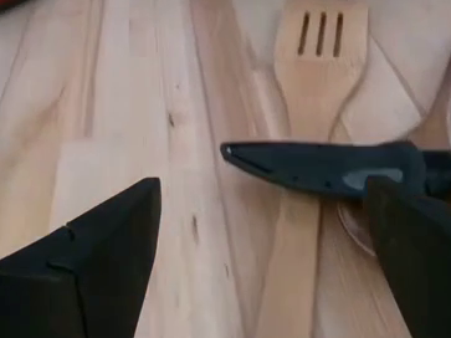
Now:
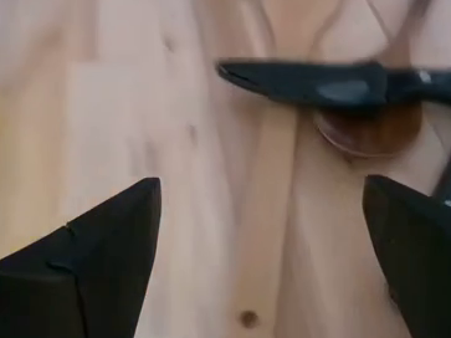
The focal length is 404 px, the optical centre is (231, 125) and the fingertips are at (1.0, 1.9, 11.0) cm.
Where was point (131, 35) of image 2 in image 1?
[131, 109]
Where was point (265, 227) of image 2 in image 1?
out of view
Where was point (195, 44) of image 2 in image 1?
[202, 118]
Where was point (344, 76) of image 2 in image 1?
[373, 160]
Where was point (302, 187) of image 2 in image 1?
[326, 299]
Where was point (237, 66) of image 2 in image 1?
[248, 147]
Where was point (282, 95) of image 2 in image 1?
[301, 182]
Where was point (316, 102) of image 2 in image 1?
[341, 192]
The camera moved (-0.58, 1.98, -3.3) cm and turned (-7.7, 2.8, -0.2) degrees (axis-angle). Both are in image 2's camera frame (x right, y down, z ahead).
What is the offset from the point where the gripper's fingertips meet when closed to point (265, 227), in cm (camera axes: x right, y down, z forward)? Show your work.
Same point in image 1: out of view, so can't triangulate
Depth ~ 21.4 cm
Right of the camera = (x - centre x) * depth / focal length = (265 - 231) * 21.4 / 404 = 1.8 cm
Down from the camera = (y - centre y) * depth / focal length = (227 - 125) * 21.4 / 404 = 5.4 cm
From the fingertips = (right, down, depth) - fingertips = (1.8, 5.4, 21.4) - (1.0, 1.9, 11.0) = (0.8, 3.5, 10.4) cm
Would the fingertips close on that exact spot? no
